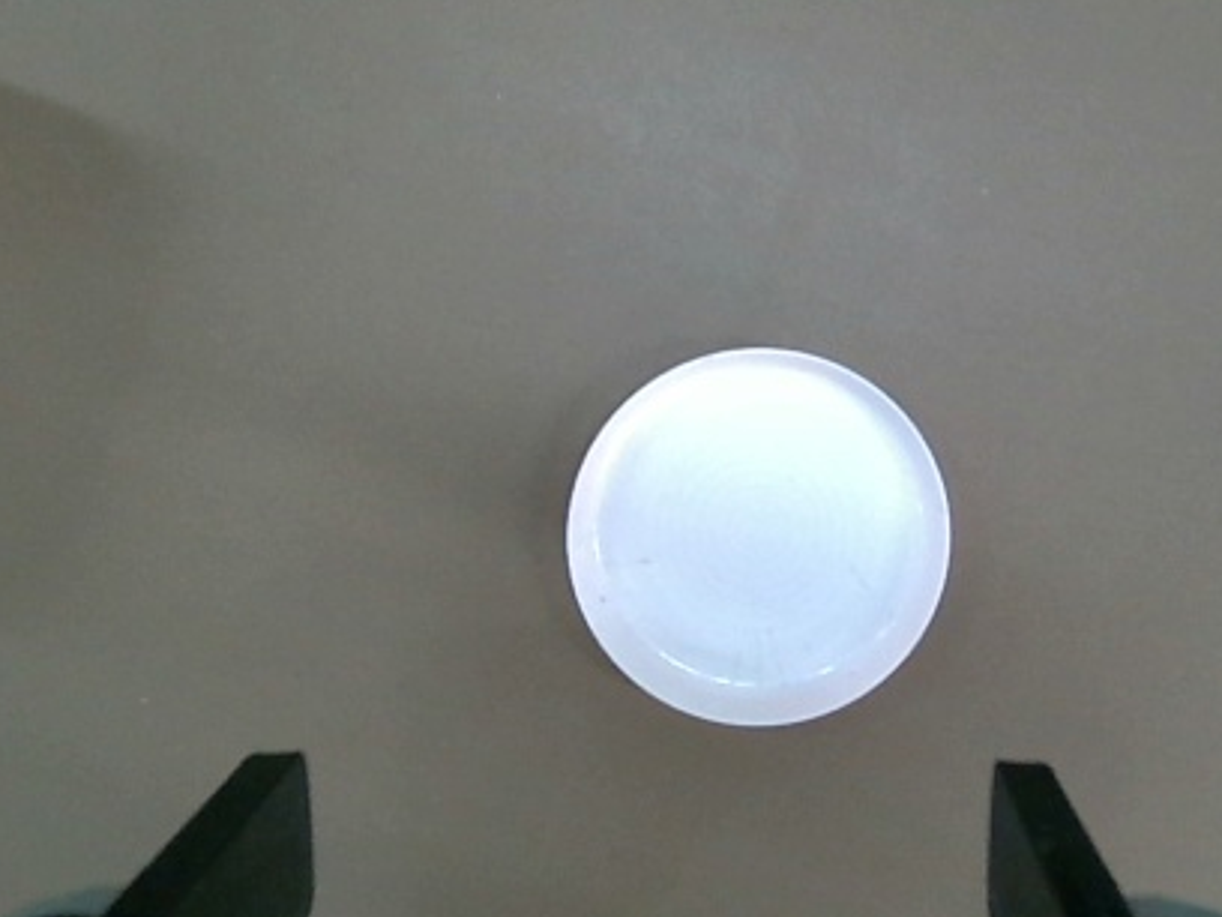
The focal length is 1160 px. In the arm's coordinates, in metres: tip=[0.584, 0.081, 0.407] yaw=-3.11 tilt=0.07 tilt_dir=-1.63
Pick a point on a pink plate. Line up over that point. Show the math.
Pink plate: at (759, 534)
Going straight down, the gripper lands at: (703, 452)
Offset right in the picture ≈ 0.027 m
Offset up in the picture ≈ -0.041 m
Picture right, in the arm's axes = (cos(yaw), sin(yaw)) = (cos(-3.11), sin(-3.11)) = (-1.000, -0.032)
Picture up, in the arm's axes = (-sin(yaw), cos(yaw)) = (0.032, -1.000)
Move = offset right × picture right + offset up × picture up = 0.027 × (-1.000, -0.032) + (-0.041) × (0.032, -1.000) = (-0.028, 0.040) m
New position = tip + move = (0.584, 0.081) + (-0.028, 0.040) = (0.556, 0.121) m
Length of the move = √((-0.028)² + 0.040²) = 0.049 m
Lined up already (within 0.02 m)? 0.049 ≥ 0.02, so no
